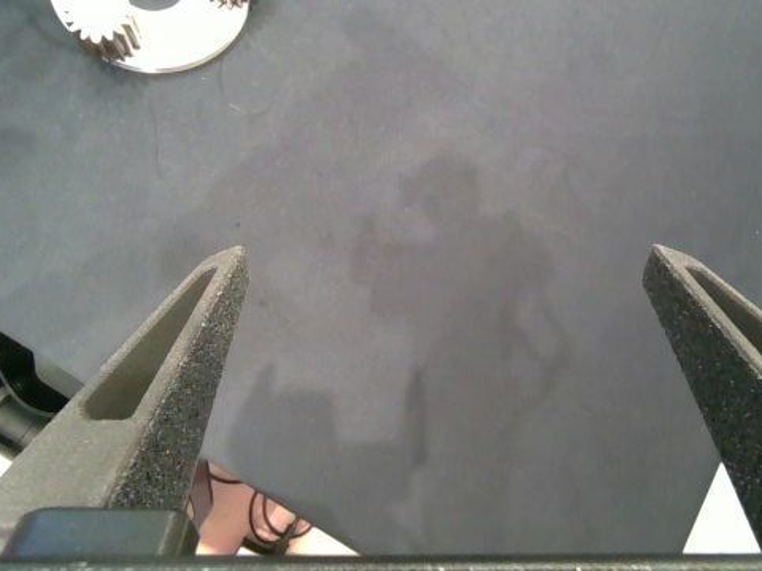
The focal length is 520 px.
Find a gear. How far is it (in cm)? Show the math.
Pixel: (100, 24)
Endpoints: (69, 30), (138, 30)
Apparent size = 138 − 69 = 69 px
True size ≈ 4.6 cm
Distance from the camera = focal length × true size / apparent size = 520 × 4.6 / 69 = 34.7 cm
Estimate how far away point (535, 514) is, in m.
0.373
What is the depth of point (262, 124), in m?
0.380
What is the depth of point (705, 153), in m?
0.444
